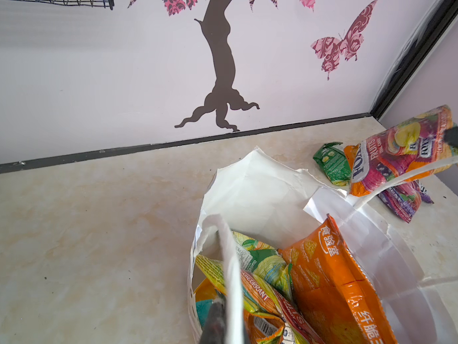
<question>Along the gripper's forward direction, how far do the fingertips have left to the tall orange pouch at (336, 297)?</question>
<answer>The tall orange pouch at (336, 297): 0.083m.</answer>
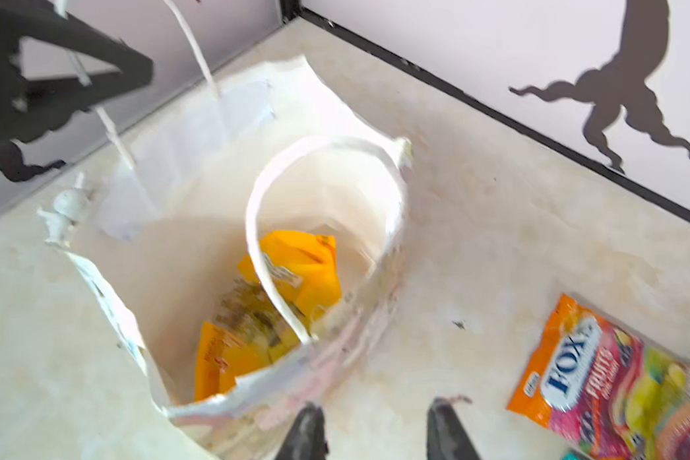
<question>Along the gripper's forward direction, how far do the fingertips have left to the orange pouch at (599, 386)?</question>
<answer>The orange pouch at (599, 386): 0.232m.</answer>
